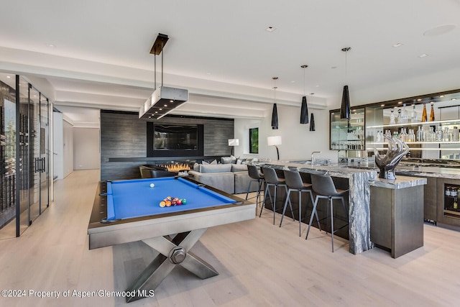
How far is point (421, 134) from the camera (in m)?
5.469
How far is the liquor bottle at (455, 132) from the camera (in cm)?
487.1
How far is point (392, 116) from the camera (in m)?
6.094
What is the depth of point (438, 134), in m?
5.121
